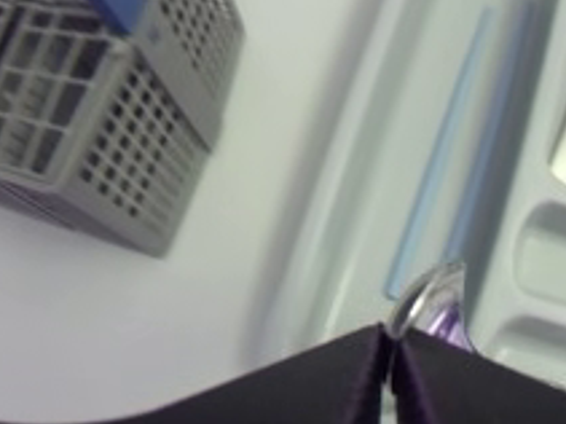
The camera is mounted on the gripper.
Input: Find the depth of the point at [446, 256]. (Unit: cm)
Output: 28.8
Input: Please compute the straight-line distance between the point at [309, 79] and the point at [6, 135]. (Unit: cm)
Output: 17.5
Input: How far is the point at [6, 135] from where the picture was taken? (Unit: cm)
Output: 22.1
Input: Camera-to-point at [497, 175] range? (Unit: cm)
Output: 29.0
Input: Quick one: the point at [309, 79] or the point at [401, 22], which is farther out from the camera?
Output: point at [309, 79]
Input: how about the point at [97, 312], is it farther than 70 centimetres from the camera
Output: Nope
